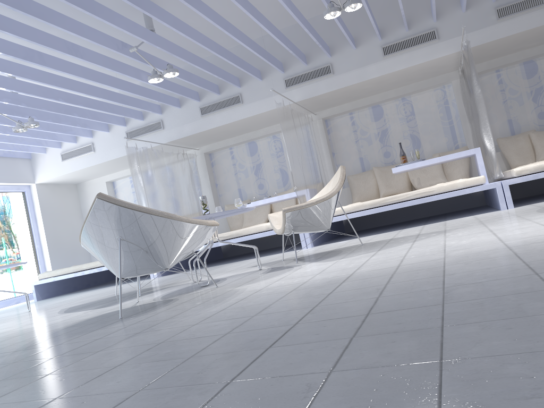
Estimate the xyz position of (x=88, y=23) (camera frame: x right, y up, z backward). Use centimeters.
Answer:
(-211, 208, -542)

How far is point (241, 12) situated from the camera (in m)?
5.97

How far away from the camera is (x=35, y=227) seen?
8.38 metres

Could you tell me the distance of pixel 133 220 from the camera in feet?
9.39

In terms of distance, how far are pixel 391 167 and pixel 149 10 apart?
4302mm

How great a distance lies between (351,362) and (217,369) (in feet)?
1.22

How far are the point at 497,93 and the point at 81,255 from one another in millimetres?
7739

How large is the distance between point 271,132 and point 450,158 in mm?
3111

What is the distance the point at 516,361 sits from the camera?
0.85m

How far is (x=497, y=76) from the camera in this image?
22.5ft

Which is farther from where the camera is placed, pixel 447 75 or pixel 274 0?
pixel 447 75

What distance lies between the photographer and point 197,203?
25.8 feet

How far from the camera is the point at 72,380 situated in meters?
1.46

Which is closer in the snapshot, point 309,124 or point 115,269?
point 115,269

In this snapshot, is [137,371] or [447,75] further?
[447,75]

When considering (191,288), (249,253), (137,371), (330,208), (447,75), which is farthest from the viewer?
(249,253)

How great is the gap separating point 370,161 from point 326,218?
380 cm

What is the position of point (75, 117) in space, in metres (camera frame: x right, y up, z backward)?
(-2.98, 1.31, -7.14)

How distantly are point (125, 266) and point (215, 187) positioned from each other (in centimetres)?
547

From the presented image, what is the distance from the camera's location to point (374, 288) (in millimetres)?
1925

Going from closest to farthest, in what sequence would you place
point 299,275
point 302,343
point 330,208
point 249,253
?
point 302,343
point 299,275
point 330,208
point 249,253

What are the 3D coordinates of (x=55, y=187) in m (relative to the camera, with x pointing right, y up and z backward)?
(-4.06, 0.30, -8.83)

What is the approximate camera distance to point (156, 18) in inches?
172
